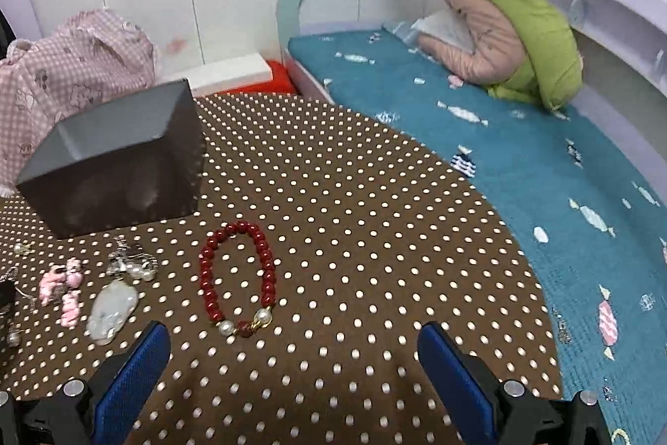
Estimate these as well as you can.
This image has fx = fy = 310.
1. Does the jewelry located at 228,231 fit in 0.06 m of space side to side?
yes
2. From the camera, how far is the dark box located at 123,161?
0.168 m
